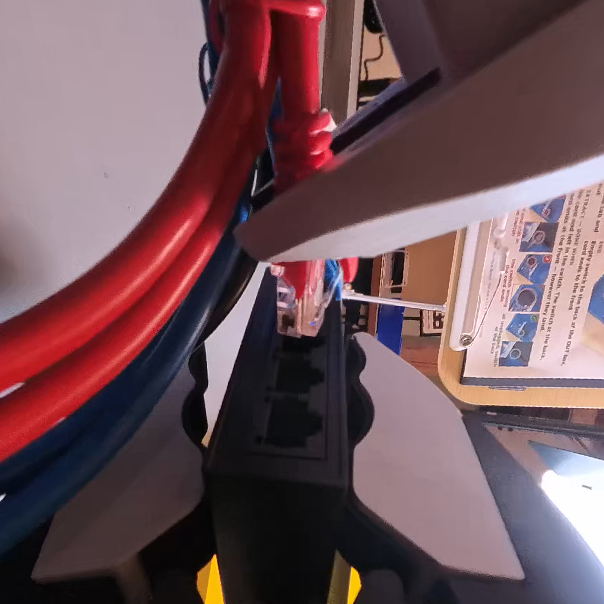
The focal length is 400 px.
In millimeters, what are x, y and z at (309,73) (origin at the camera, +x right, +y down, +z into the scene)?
(1, -31, 64)

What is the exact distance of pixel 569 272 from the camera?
16.23 inches

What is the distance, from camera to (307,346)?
92mm

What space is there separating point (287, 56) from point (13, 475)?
0.07 meters

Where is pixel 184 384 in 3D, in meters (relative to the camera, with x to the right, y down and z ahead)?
(-0.031, 0.023, 0.099)

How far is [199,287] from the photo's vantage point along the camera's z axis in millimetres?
67

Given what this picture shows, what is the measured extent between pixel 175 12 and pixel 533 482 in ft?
0.69

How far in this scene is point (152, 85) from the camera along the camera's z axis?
168 millimetres

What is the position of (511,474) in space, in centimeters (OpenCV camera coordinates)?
(4.1, 3.5, 7.6)

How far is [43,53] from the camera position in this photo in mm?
120

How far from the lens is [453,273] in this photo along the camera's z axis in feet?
1.36

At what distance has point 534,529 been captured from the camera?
0.06m

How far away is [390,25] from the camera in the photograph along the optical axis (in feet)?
0.24

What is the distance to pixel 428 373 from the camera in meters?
2.65
